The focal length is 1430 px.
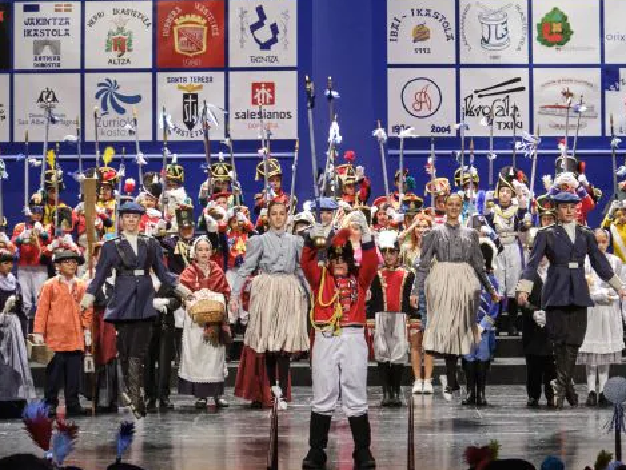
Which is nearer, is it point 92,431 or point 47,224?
point 92,431

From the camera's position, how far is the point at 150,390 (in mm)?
10562

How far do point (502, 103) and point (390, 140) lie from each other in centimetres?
137

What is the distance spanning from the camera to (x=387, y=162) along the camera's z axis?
16.3m

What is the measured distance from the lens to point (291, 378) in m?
11.8

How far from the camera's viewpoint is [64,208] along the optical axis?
14.6 metres

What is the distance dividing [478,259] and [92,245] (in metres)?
2.91

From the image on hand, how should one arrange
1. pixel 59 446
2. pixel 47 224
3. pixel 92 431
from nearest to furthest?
pixel 59 446 → pixel 92 431 → pixel 47 224

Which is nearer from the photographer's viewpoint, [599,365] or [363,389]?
[363,389]

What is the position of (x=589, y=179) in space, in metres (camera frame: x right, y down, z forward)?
(3.15, -0.63, 16.23)

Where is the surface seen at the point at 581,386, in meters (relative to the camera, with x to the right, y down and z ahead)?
(2.18, 1.23, 11.48)

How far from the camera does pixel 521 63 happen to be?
1644 centimetres

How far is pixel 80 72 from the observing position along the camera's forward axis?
1652 centimetres

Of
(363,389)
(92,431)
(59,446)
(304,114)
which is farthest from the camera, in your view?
(304,114)

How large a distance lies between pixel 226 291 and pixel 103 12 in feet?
22.5

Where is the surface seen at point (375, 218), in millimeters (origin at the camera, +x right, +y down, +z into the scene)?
(548, -145, 12455)

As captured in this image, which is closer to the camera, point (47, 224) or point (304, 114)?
point (47, 224)

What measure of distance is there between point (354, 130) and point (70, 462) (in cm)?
904

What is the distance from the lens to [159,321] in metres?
10.4

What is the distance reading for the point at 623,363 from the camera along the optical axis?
11.4 meters

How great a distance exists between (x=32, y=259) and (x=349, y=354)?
5.27m

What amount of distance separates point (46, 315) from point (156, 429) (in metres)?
1.41

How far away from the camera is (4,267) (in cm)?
1042
